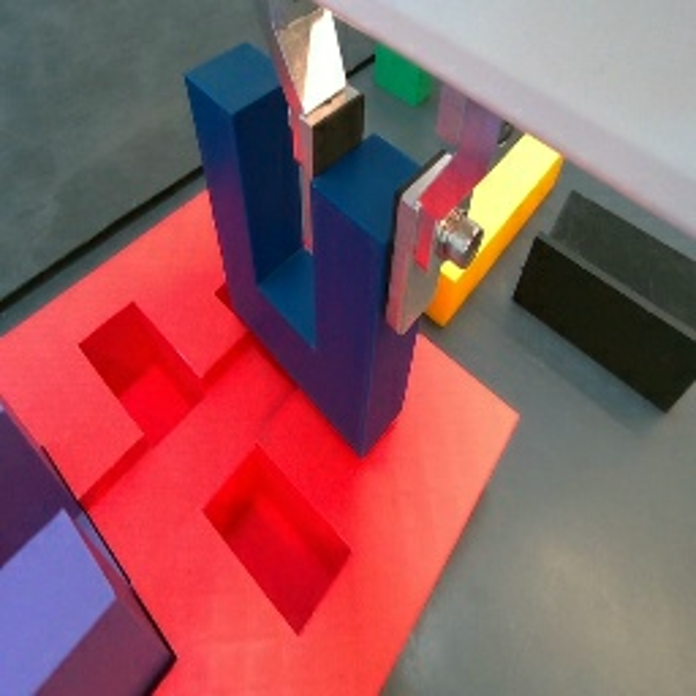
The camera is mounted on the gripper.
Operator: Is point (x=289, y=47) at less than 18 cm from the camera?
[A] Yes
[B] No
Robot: [A] Yes
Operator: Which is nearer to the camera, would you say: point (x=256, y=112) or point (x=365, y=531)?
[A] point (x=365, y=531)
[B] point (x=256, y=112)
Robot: [B] point (x=256, y=112)
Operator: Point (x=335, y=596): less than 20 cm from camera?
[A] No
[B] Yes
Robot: [B] Yes
